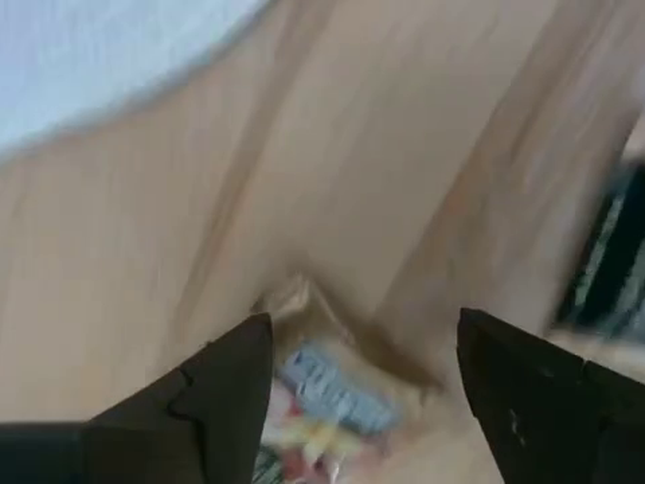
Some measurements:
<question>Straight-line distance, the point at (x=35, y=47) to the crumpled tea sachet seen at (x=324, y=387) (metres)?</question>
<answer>0.11</answer>
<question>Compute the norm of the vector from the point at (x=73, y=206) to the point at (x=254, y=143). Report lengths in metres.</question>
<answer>0.05</answer>
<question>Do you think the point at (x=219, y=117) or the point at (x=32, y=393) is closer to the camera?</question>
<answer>point at (x=219, y=117)</answer>
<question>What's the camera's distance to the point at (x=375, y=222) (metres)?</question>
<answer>0.11</answer>
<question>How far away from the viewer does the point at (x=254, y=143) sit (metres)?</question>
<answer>0.10</answer>
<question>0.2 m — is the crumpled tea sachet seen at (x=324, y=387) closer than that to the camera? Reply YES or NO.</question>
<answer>YES</answer>
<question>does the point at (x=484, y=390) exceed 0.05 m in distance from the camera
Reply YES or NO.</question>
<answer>YES</answer>
